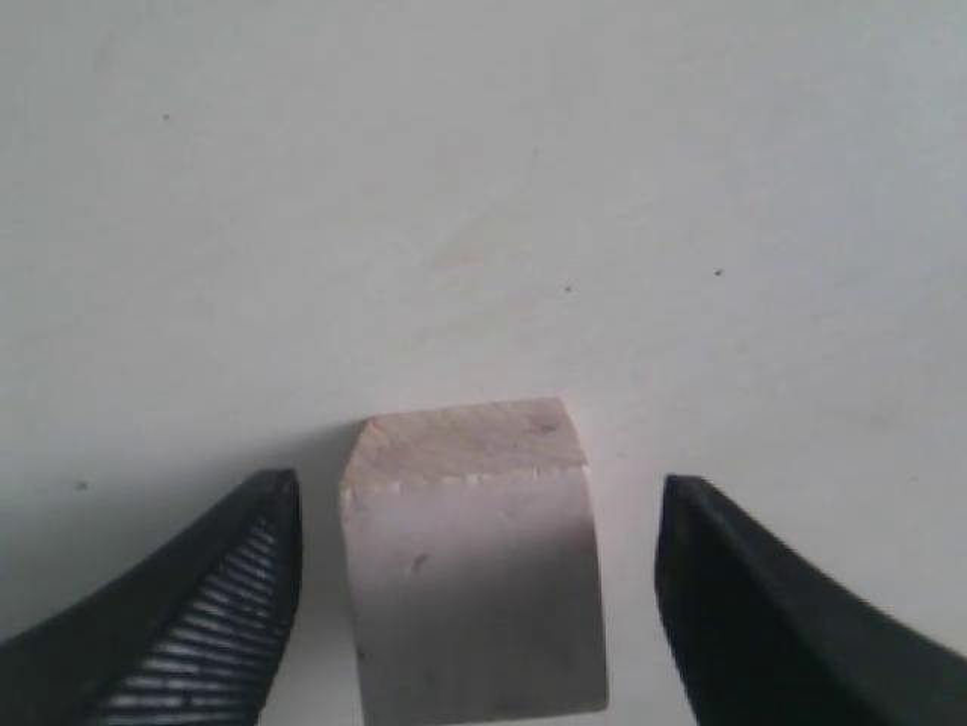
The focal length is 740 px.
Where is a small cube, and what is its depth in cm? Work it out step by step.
Pixel: (469, 521)
Endpoints: (349, 577), (596, 551)
Size in the image = sqrt((596 - 349)**2 + (577 - 551)**2) = 248 px
Actual size ~ 3.7 cm
Distance from the camera = focal length * actual size / size in the image = 740 * 3.7 / 248 = 11.0 cm
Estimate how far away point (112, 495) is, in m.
0.150
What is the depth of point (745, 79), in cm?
13.9
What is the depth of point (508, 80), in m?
0.138
